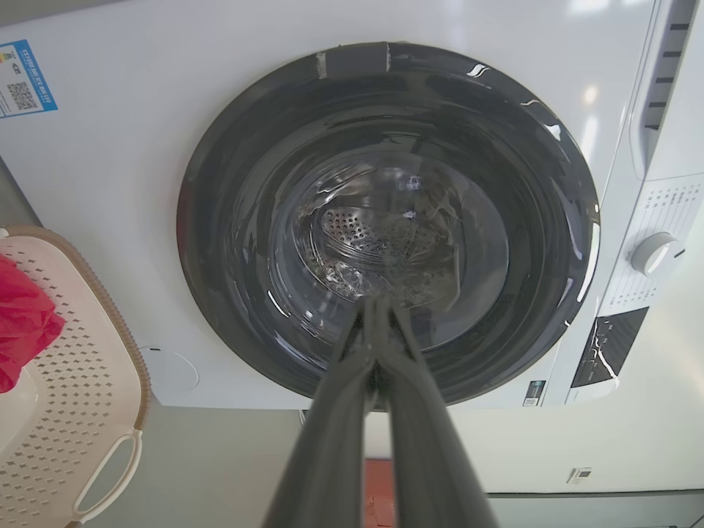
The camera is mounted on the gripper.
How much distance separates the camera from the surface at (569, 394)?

58.7 cm

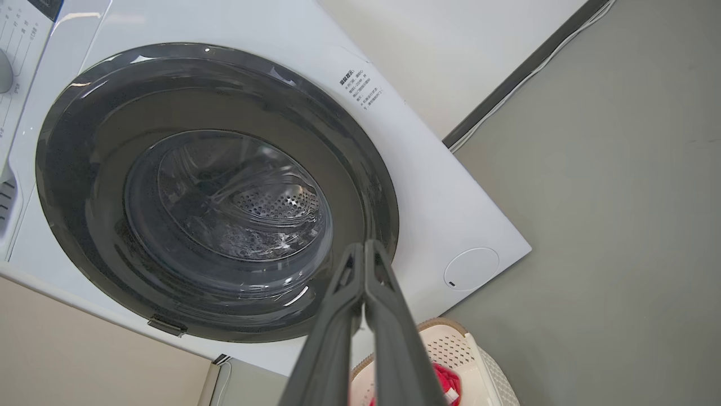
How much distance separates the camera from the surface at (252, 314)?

49.6 cm

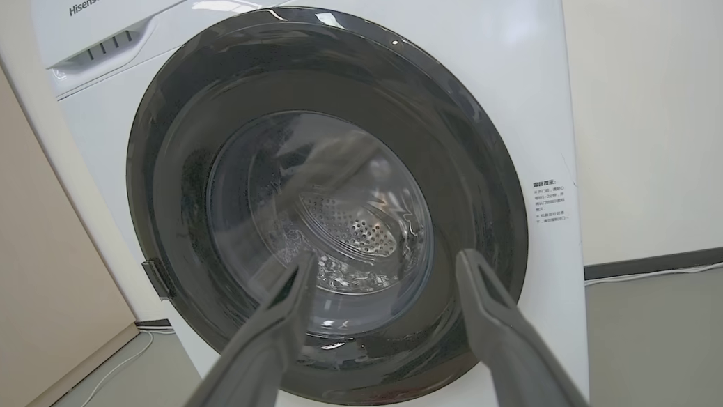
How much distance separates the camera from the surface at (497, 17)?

29.3 cm

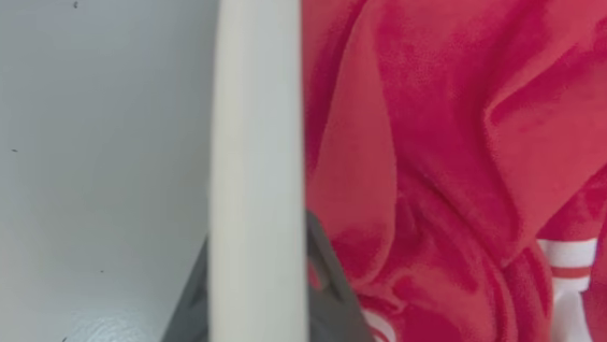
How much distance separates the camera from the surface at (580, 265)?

16.4 cm

